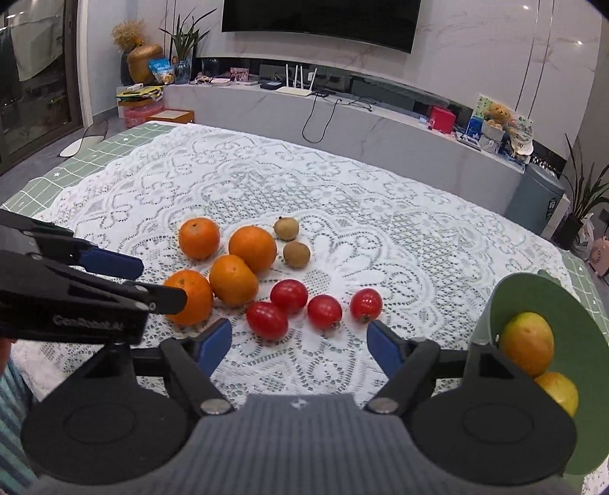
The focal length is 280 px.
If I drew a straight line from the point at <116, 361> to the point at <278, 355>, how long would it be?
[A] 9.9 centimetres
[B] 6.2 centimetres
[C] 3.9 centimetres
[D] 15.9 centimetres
D
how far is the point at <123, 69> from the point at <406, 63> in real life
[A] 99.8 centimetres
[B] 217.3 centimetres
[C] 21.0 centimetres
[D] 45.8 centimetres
B
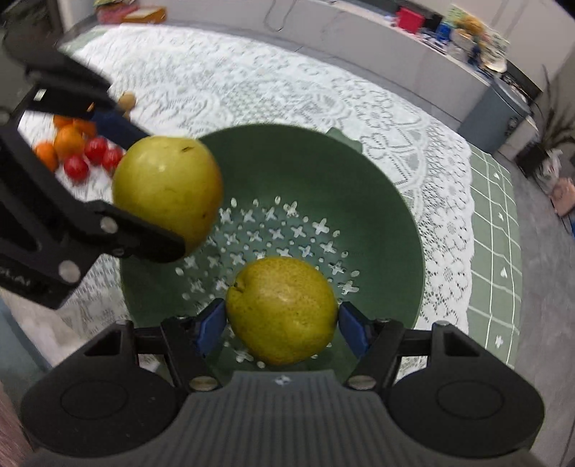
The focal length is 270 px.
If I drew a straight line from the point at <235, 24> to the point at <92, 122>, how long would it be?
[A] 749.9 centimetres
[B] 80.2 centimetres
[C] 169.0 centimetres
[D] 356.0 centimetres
C
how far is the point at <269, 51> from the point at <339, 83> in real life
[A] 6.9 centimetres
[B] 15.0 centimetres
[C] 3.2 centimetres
B
